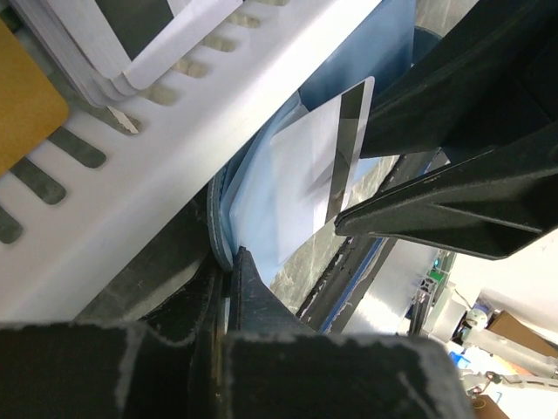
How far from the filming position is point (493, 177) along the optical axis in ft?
0.443

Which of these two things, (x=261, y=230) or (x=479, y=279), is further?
(x=479, y=279)

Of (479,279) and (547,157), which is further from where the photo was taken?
(479,279)

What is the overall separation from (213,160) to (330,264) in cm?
22.4

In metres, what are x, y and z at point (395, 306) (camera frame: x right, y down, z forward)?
(0.185, 0.156, 0.617)

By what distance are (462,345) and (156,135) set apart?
1120 millimetres

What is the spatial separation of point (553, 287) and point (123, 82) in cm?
212.4

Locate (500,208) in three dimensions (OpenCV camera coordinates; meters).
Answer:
(0.088, 0.000, 0.156)

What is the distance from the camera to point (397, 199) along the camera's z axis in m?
0.148

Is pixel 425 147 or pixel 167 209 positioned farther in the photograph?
pixel 425 147

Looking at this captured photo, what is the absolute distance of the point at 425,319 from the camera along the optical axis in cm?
94.1

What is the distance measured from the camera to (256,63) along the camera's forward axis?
0.078 metres

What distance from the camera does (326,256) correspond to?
27.0cm

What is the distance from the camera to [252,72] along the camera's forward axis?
76 millimetres

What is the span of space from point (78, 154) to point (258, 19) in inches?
2.00

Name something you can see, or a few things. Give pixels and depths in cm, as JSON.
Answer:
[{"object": "basket", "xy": [167, 157], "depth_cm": 6.6}]

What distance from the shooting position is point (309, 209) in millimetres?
175

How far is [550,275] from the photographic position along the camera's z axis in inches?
65.82
